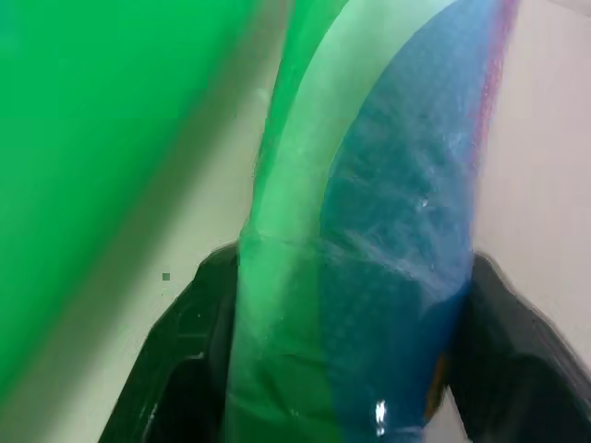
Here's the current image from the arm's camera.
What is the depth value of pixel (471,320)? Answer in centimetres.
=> 6.4 centimetres.
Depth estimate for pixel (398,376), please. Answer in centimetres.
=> 6.1 centimetres.
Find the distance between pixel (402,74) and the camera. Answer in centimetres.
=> 6.0 centimetres.
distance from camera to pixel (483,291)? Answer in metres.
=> 0.065 metres.
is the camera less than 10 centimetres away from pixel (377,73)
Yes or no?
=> Yes.
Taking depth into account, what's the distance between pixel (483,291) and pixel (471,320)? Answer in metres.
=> 0.006 metres.
